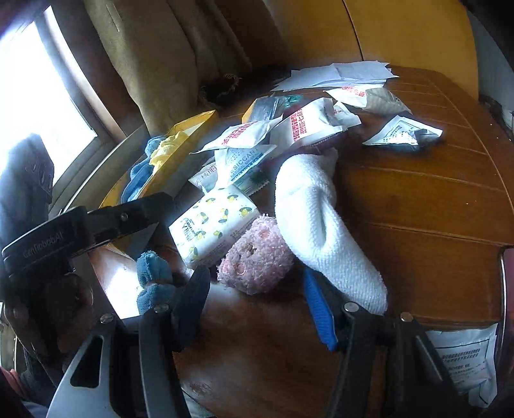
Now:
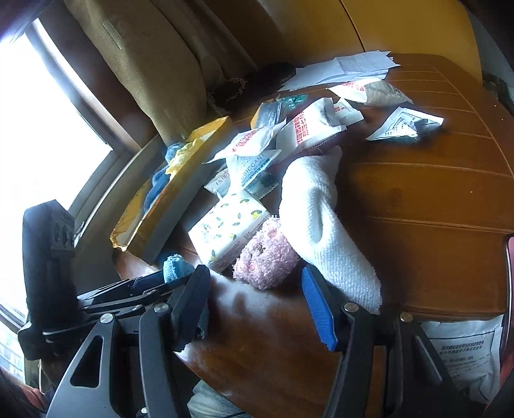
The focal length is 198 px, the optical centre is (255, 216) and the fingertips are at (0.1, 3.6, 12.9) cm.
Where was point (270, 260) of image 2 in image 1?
[262, 262]
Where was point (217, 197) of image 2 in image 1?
[201, 191]
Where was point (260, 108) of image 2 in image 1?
[255, 103]
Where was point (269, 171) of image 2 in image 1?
[260, 168]
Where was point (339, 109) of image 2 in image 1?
[336, 112]
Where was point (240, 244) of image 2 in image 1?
[226, 243]
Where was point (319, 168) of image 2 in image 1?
[318, 166]
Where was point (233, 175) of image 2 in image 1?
[221, 169]
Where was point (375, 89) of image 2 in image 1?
[376, 95]
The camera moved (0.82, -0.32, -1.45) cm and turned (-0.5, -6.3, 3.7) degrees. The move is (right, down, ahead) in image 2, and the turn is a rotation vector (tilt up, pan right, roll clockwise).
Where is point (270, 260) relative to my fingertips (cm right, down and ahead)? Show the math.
Same point in image 1: (262, 262)
Lens distortion: small
Without the rotation = (262, 262) rotated by (0.5, 6.3, -3.7) degrees = (287, 259)
Shift in x = 287 - 270 = 17 px
Pixels from centre = 287 - 255 = 32 px
Depth = (focal length * move right - pixels from centre * move ahead) / shift = (198 * 0.82 - 32 * (-1.45)) / 17 = (162.36 - (-46.4)) / 17 = 208.76 / 17 = 12.3 cm
Right of the camera = (x - centre x) * depth / focal length = (270 - 255) * 12.3 / 198 = 0.9 cm
Down from the camera = (y - centre y) * depth / focal length = (260 - 216) * 12.3 / 198 = 2.7 cm
Offset = (right, down, depth) - fingertips = (0.9, 2.7, 12.3) - (0.1, 3.6, 12.9) = (0.8, -0.9, -0.6) cm
Between the fingers? maybe
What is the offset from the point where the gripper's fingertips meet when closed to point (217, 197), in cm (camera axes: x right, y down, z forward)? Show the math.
Same point in image 1: (201, 191)
Lens distortion: small
Without the rotation = (201, 191) rotated by (0.5, 6.3, -3.7) degrees = (222, 193)
Shift in x = 222 - 217 = 5 px, too small to triangulate
Estimated depth ≈ 26.3 cm
Right of the camera ≈ -5.3 cm
Down from the camera ≈ -2.6 cm
Offset = (right, down, depth) - fingertips = (-5.3, -2.6, 26.3) - (0.1, 3.6, 12.9) = (-5.4, -6.2, 13.4) cm
Between the fingers? no
